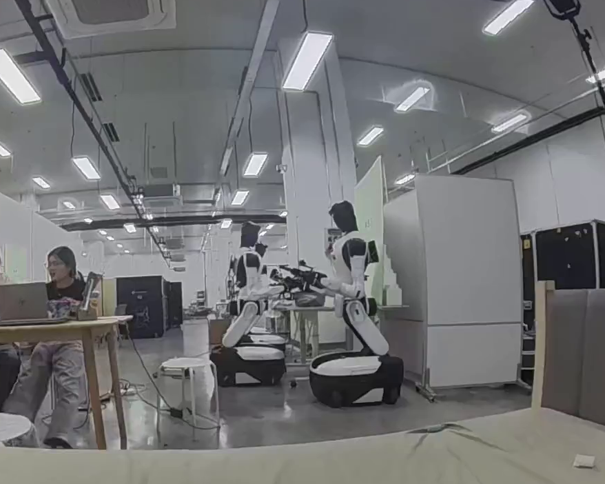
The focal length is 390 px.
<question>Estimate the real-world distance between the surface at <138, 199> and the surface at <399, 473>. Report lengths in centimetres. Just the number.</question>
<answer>874</answer>
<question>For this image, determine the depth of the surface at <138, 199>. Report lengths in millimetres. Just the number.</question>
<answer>8376</answer>
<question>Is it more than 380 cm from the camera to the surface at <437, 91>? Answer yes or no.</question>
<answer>yes</answer>
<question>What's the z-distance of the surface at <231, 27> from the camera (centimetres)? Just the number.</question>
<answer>552</answer>
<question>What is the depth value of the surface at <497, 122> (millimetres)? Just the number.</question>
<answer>8216</answer>
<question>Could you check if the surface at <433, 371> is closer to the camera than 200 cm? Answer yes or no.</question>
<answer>no</answer>
